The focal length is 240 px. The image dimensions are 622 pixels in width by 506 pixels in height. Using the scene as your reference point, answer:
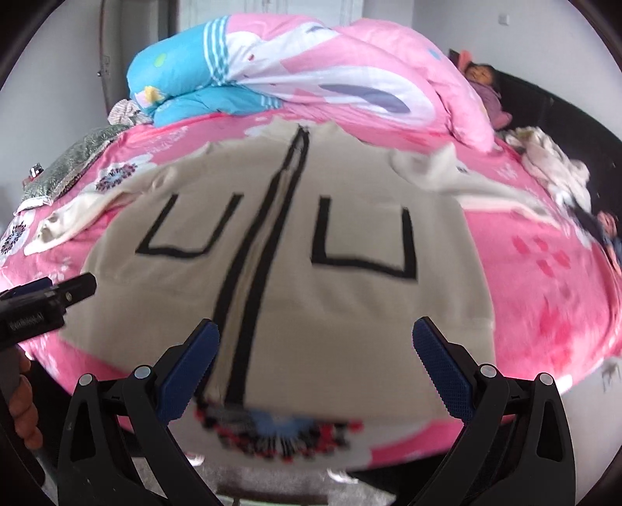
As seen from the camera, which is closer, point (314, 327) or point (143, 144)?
point (314, 327)

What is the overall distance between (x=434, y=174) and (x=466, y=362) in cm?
41.6

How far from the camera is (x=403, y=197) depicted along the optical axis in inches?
13.11

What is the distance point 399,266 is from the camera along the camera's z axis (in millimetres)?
255

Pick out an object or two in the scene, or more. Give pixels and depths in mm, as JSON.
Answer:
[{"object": "child", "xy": [485, 85], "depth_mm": 760}]

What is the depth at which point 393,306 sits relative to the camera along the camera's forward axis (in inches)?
8.50

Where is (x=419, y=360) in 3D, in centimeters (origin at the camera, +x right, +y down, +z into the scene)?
(9.0, 9.2, 18.3)

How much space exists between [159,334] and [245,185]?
9.24 inches

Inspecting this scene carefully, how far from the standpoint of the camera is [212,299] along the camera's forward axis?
0.210 m

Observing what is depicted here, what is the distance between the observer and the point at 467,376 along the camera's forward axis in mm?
61

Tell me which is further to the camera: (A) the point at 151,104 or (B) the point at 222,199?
(A) the point at 151,104

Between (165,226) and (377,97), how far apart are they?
592mm

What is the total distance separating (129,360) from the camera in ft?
0.514

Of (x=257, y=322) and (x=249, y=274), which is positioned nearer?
(x=257, y=322)

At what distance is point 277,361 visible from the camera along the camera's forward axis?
178 millimetres

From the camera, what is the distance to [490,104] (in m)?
0.772

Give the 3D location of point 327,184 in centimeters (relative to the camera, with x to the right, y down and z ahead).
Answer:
(1.5, -10.5, 34.4)

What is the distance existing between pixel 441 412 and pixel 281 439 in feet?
0.447
